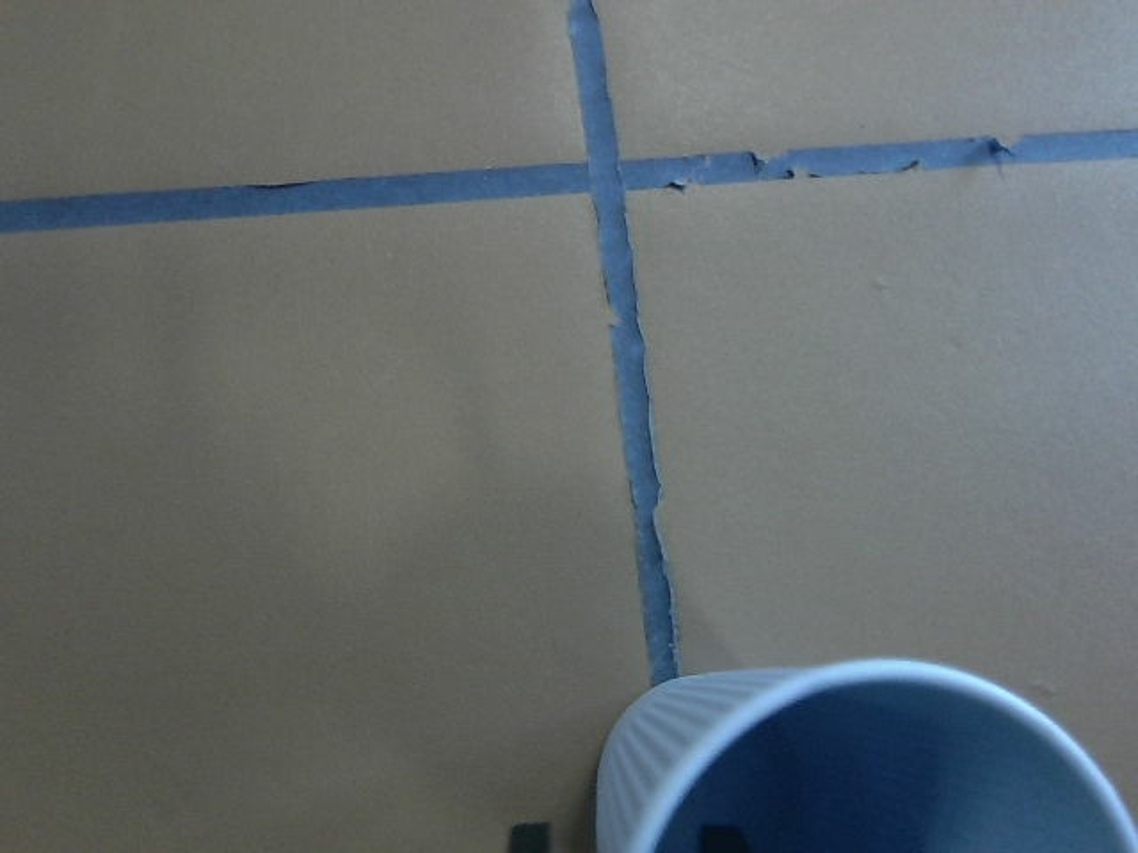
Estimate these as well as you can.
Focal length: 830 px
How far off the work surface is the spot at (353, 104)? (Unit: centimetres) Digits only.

0.0

